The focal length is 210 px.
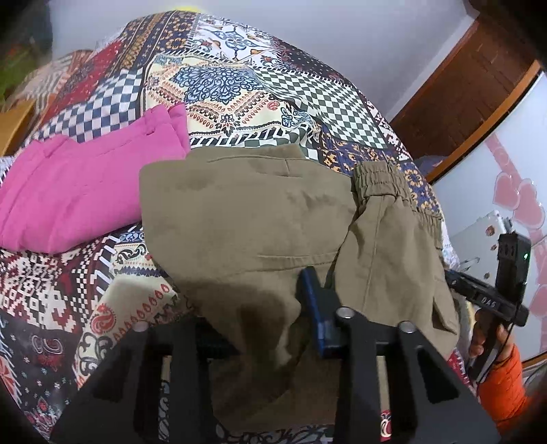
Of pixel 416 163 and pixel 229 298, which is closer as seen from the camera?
pixel 229 298

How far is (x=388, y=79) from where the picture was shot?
141.5 centimetres

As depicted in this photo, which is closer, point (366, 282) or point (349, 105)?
point (366, 282)

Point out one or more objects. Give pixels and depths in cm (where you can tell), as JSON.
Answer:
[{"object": "olive pants", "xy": [246, 219], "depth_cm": 11.2}, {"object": "patterned bedspread", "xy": [239, 85], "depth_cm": 21.7}, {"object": "folded pink garment", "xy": [85, 191]}, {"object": "orange sleeve", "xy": [503, 386]}]

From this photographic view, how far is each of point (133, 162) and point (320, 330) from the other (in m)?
0.18

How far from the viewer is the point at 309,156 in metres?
0.21

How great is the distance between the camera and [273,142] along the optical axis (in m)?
0.20

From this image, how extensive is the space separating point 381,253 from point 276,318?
87mm

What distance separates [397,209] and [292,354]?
131 mm

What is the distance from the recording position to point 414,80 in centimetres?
143.1

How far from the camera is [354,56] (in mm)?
1172

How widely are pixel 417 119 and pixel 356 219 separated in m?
2.20

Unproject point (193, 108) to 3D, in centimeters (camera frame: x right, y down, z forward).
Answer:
(-9.4, -13.0, 20.6)

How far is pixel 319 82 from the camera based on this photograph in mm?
368

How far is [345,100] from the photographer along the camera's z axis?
365 mm

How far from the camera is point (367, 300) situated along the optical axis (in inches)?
4.53

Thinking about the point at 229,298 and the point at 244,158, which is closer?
the point at 229,298

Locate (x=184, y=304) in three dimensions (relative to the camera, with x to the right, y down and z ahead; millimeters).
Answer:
(-48, 45, 99)
